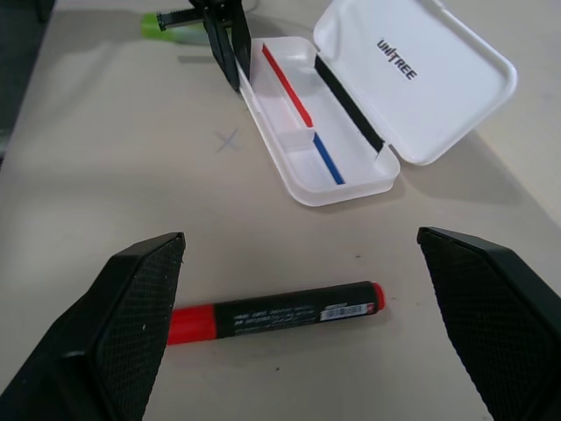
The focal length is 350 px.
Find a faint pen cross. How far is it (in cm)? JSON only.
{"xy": [228, 139], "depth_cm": 27.0}
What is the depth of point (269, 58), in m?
0.33
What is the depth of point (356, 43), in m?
0.30
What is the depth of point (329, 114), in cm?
30.5
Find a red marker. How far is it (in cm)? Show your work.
Location: (276, 312)
Edges: (272, 295), (277, 329)
Apparent span = √((277 - 272)² + (329 - 295)²) = 34 px
Real span ≈ 1.7 cm
Distance = focal length · real span / apparent span = 350 · 1.7 / 34 = 17.5 cm
